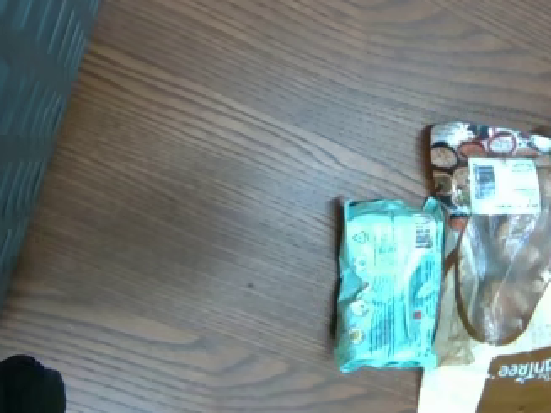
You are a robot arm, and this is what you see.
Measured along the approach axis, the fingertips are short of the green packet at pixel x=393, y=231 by 10.3 inches.
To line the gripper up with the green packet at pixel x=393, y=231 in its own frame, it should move 2.1 inches right and 4.6 inches down.
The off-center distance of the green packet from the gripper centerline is 2.1 inches right.
